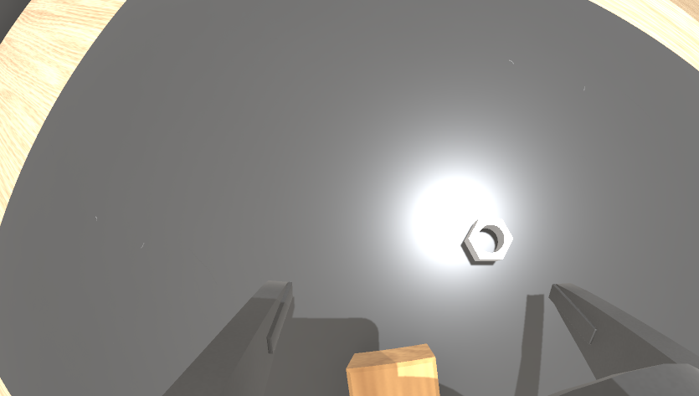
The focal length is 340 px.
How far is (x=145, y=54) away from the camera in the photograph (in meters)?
0.184

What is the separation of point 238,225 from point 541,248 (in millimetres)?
131

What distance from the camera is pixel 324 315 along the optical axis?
13.1cm

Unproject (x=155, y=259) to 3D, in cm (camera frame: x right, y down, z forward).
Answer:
(-9.4, 3.0, 14.6)

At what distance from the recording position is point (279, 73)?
0.163 meters

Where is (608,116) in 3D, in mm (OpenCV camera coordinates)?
(133, -42, 137)

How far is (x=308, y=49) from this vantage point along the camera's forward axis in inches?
6.49

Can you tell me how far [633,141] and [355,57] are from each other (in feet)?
0.500

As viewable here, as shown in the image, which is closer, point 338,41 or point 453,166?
point 453,166

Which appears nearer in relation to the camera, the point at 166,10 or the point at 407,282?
the point at 407,282

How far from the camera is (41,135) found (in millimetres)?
184

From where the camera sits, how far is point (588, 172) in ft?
0.432

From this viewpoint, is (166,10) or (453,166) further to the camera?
(166,10)

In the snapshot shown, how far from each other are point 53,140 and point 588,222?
330mm

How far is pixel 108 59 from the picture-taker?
0.622 feet

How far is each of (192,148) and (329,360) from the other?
4.68 inches

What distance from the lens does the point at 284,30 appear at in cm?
17.1
